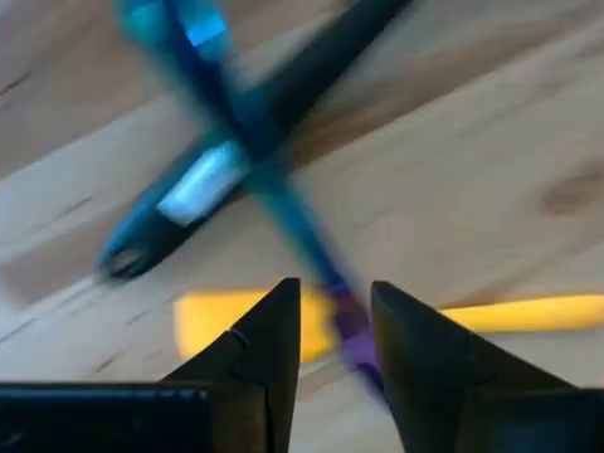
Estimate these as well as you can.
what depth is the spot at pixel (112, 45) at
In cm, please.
Depth: 12.8 centimetres.

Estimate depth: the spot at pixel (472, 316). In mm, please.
I'd say 186 millimetres.

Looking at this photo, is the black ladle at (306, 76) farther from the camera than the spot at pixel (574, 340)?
No.

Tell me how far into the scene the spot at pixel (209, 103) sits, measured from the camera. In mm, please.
The spot at pixel (209, 103) sits about 123 millimetres away.

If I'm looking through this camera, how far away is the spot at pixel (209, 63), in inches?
4.6 inches, roughly.

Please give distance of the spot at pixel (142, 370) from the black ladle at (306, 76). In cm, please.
roughly 13.7 centimetres

